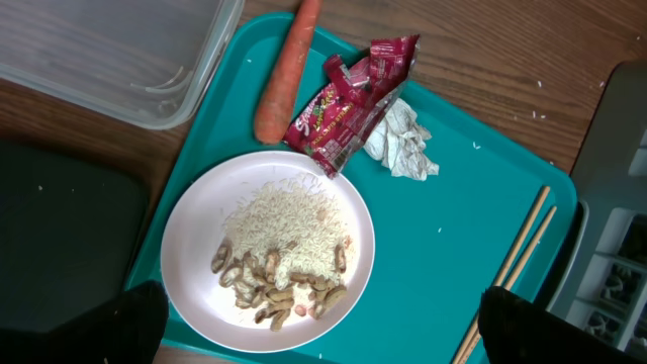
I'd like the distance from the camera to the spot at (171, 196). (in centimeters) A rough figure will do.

27cm, roughly.

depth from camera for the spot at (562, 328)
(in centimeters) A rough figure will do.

Around 7cm.

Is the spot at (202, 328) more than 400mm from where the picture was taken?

No.

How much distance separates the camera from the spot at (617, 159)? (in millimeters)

Somewhere near 350mm.

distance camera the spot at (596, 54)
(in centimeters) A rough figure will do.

About 37cm.

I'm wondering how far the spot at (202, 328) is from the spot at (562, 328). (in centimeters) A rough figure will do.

~28cm

